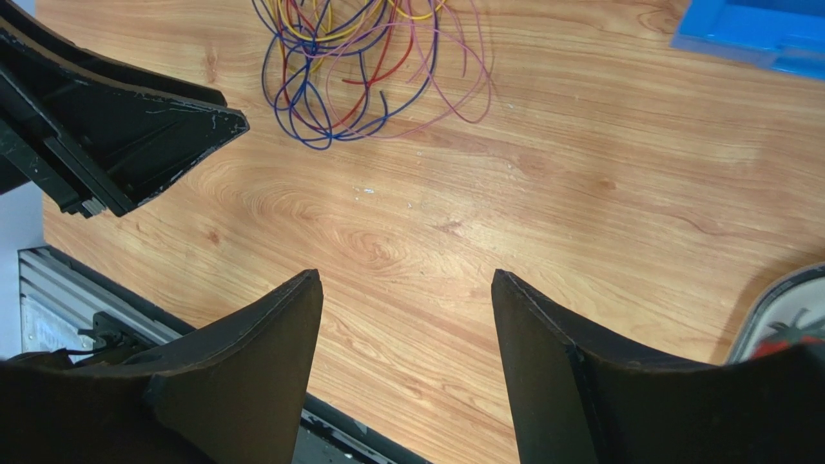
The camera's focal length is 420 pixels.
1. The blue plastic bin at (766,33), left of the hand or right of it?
Right, I think.
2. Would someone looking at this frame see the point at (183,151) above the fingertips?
Yes.
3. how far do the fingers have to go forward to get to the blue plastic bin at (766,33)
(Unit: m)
0.09 meters more.
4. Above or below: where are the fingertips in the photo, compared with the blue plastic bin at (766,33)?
The fingertips appear below the blue plastic bin at (766,33) in the photo.
